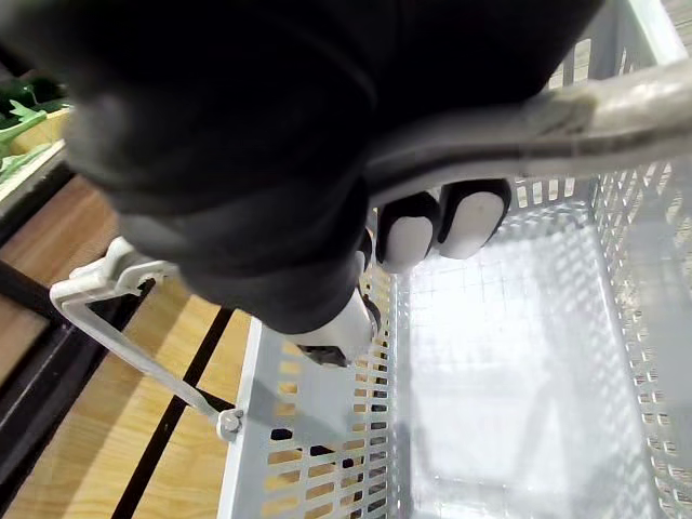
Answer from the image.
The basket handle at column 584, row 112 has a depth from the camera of 5.7 cm.
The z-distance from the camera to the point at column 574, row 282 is 30.8 cm.
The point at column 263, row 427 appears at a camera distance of 19.2 cm.
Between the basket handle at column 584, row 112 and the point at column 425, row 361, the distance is 31.8 cm.
